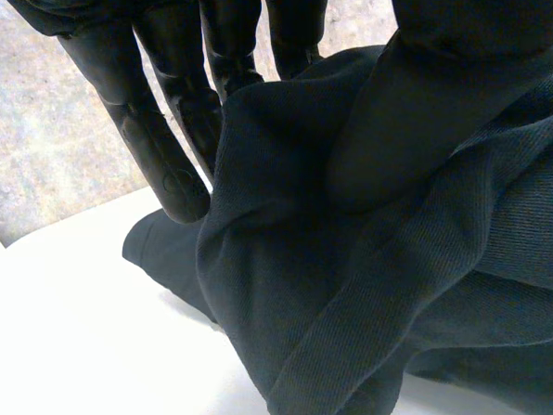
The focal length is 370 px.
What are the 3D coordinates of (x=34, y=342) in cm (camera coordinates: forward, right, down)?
(35.2, -23.5, 13.1)

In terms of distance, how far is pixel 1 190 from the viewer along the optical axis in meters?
0.624

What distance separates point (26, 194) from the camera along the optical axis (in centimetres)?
63.8

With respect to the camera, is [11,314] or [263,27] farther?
[263,27]

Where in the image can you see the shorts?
(291, 267)

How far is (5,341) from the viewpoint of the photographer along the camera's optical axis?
37.3 cm

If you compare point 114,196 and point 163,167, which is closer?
point 163,167

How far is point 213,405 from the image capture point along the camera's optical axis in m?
0.228

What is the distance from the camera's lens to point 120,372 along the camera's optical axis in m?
0.278

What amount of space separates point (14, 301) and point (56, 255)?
0.315ft

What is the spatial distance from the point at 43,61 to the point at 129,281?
0.412 meters

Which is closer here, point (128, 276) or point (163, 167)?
point (163, 167)

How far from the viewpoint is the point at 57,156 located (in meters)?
0.631

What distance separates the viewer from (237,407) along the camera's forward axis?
22.3 cm

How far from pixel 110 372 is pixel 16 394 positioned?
0.294ft

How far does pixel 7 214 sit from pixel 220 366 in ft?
1.926

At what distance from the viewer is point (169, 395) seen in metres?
0.245

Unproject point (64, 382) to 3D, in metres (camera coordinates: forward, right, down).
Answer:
(0.288, -0.169, 0.140)
